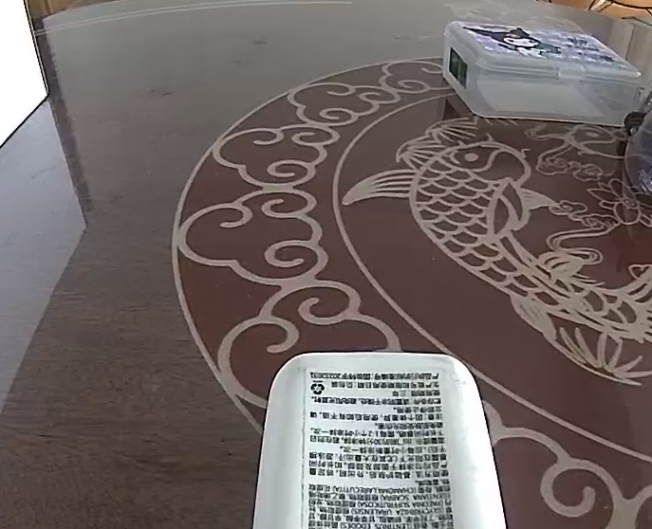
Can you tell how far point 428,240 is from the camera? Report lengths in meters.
Around 0.192 meters.
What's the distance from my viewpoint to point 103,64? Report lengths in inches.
Around 13.7 inches.
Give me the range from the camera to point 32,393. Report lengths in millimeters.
Around 145 millimeters.
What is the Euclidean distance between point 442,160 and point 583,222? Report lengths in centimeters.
Around 6.2 centimeters.
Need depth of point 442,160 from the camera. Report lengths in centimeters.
Around 23.4 centimeters.
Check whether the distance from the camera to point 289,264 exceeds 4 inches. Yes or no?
Yes.
